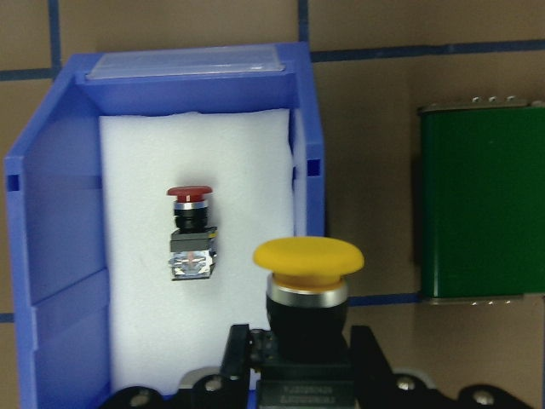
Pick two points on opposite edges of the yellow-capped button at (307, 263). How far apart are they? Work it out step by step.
Real span ≈ 4.1 cm
Endpoints: (255, 263), (363, 263)
Span in the image = 363 - 255 = 108 px
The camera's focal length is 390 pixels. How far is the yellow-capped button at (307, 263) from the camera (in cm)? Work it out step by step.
Distance = focal length · real span / span in the image = 390 · 4.1 / 108 = 14.8 cm
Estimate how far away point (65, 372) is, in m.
0.292
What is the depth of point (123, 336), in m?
0.364
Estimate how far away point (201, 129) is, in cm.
35.4
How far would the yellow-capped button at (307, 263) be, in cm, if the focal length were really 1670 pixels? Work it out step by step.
Distance = focal length · real span / span in the image = 1670 · 4.1 / 108 = 63.4 cm
